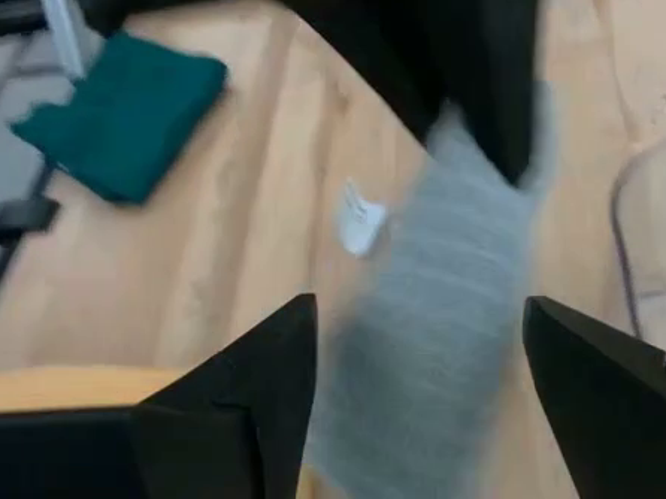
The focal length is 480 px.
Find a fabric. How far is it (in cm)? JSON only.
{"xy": [112, 135], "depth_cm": 35.1}
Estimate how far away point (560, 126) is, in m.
0.296
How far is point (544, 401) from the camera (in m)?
0.097
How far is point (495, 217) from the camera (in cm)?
11.4
